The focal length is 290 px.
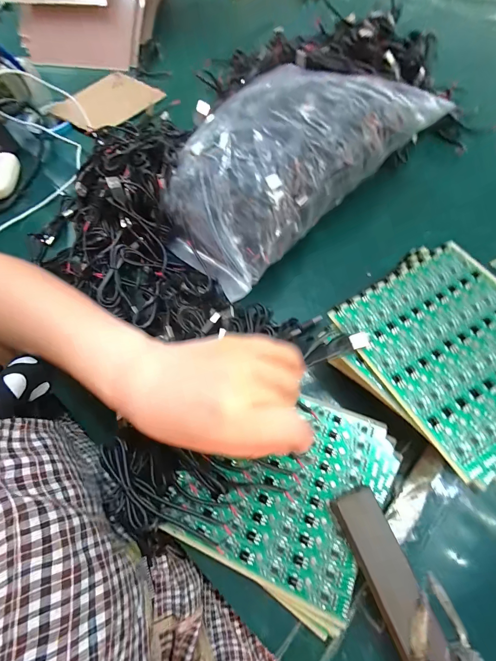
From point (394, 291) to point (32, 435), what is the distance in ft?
0.98

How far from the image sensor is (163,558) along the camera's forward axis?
0.926 feet

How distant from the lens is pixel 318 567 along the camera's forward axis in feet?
0.70

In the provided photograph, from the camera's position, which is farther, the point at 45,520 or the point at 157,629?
the point at 157,629

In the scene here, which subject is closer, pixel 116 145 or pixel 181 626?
pixel 181 626

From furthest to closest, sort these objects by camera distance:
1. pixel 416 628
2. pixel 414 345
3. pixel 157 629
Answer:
1. pixel 157 629
2. pixel 414 345
3. pixel 416 628

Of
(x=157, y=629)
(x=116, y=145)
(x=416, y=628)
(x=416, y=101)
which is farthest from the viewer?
(x=116, y=145)

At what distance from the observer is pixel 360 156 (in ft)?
1.01

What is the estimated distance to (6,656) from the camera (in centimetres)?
12.6

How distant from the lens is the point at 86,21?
1.973 ft

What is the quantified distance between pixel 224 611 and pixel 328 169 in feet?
1.58

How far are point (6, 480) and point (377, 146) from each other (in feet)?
1.37

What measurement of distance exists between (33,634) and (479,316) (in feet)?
1.15

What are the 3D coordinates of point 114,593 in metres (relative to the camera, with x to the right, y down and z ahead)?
(-0.075, 0.148, 0.164)

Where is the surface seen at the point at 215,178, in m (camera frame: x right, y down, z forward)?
(-0.033, -0.156, 0.298)

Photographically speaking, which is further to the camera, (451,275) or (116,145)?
(116,145)

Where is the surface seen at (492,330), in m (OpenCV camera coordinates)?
(0.201, 0.000, 0.240)

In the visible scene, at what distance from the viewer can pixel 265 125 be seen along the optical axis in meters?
0.29

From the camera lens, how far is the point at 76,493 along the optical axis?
0.18 meters

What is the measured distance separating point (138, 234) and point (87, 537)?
11.68 inches

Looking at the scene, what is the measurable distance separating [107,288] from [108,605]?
0.893ft

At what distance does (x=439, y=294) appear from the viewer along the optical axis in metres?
0.26

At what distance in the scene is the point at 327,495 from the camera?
23.3 centimetres
